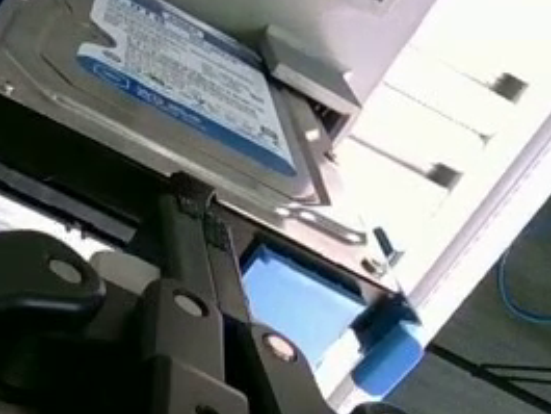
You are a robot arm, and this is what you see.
Does the disk at column 154, row 65 appear closer to the camera than the point at column 549, row 125 in this picture? -> yes
From the camera's point of view, is the point at column 433, row 82 more than 100 mm away? -> yes
How far off is the point at column 495, row 38 from whoever took this picture? Tell me briefly. -> The point at column 495, row 38 sits about 323 mm away.
How far off is the point at column 445, row 398 from whoever took this picture? Tell me briefly. -> Around 1432 mm.
